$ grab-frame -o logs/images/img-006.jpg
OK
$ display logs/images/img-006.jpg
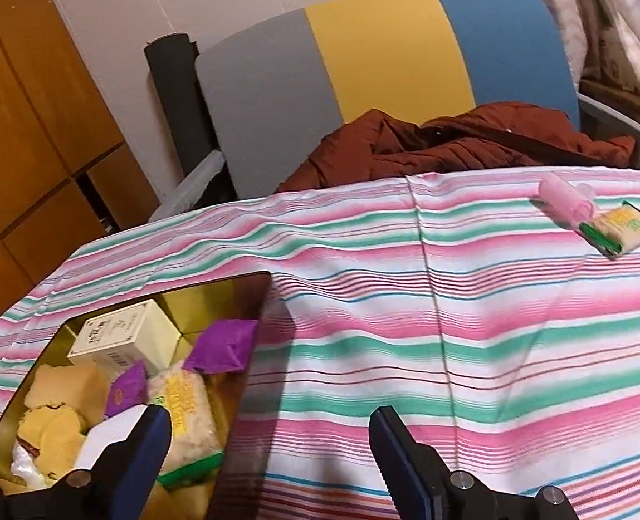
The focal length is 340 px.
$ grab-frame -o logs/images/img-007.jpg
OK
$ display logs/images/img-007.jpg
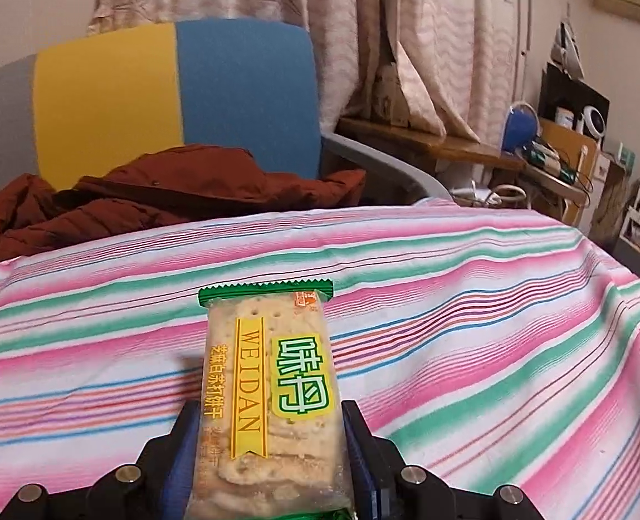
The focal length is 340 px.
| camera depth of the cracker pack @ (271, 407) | 100mm |
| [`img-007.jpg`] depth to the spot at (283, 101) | 850mm |
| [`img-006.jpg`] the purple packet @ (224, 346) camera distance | 222mm |
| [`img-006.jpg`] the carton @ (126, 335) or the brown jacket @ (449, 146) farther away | the brown jacket |
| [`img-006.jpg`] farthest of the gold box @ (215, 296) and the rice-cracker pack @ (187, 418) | the gold box |
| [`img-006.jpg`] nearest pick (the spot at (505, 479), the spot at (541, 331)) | the spot at (505, 479) |
